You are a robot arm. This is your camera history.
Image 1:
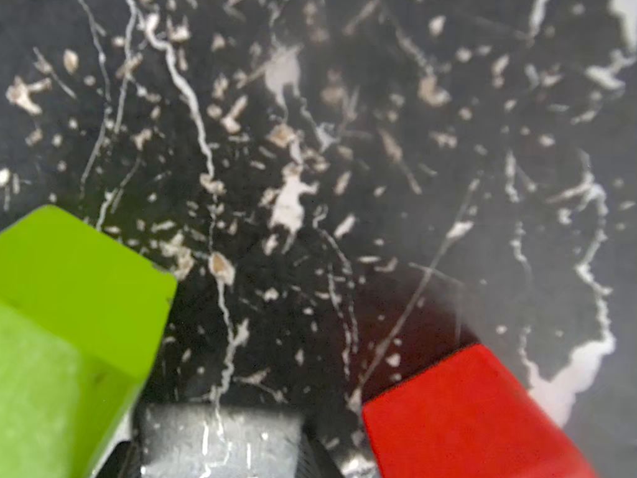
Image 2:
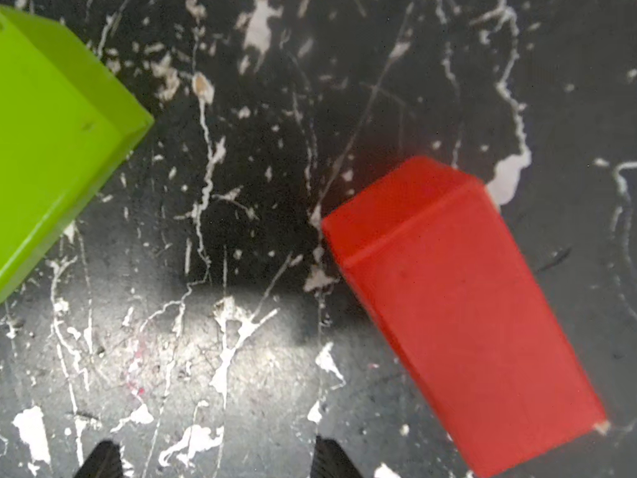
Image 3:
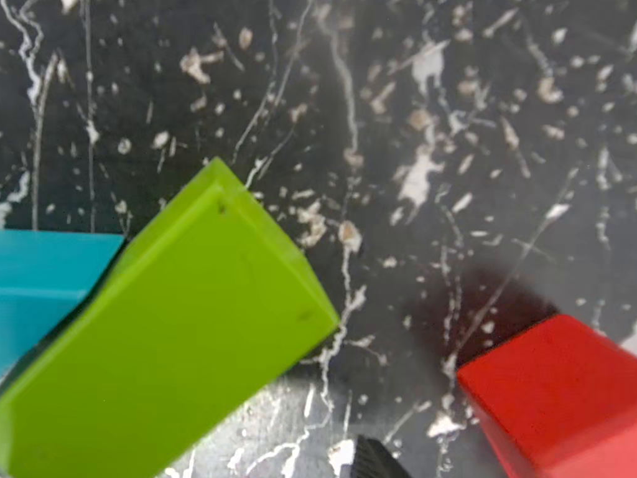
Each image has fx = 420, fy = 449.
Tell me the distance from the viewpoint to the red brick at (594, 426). ~9.1 cm.
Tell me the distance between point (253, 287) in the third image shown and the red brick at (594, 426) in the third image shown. ~7.0 cm.
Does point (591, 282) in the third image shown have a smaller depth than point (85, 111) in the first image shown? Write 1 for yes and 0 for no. 0
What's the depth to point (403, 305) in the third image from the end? ~9.0 cm.
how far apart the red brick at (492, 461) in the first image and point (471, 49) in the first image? ~6.2 cm.
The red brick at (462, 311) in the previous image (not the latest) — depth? ~8.9 cm.
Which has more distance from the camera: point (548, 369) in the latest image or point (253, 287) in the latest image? Point (548, 369) in the latest image.
